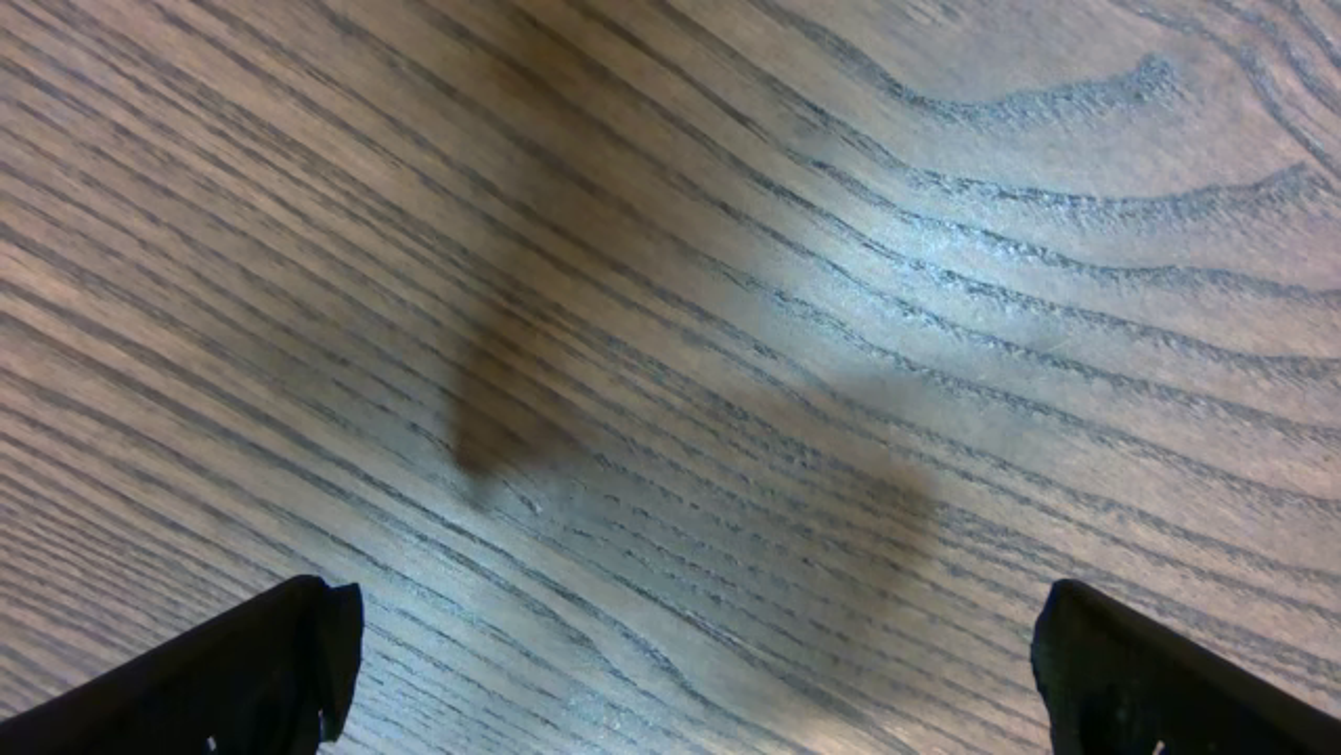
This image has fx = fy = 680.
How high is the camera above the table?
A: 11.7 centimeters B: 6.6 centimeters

A

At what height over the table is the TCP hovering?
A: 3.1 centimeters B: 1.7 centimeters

A

